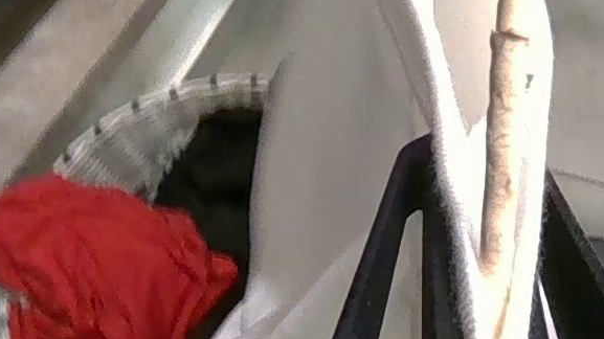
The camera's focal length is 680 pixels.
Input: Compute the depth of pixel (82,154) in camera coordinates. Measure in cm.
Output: Around 67.8 cm.
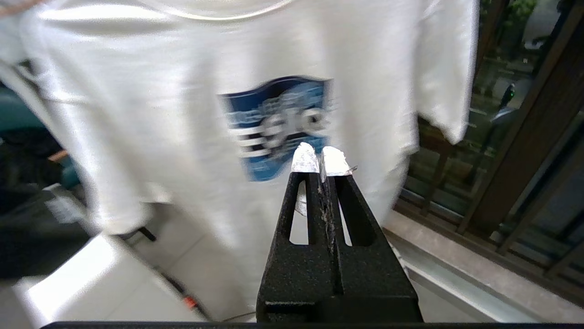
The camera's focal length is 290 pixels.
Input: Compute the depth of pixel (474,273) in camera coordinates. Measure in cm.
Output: Around 91.1 cm.
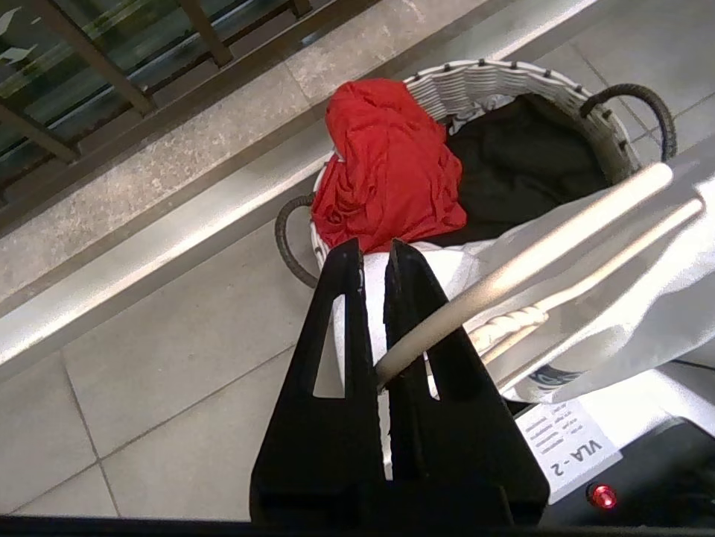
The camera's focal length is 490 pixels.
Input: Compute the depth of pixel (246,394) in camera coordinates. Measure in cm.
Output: Around 88.3 cm.
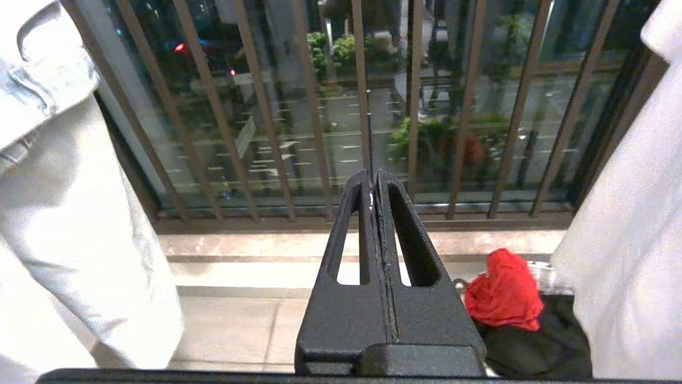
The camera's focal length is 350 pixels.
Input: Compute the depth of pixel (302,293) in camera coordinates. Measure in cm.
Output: Around 118.4 cm.
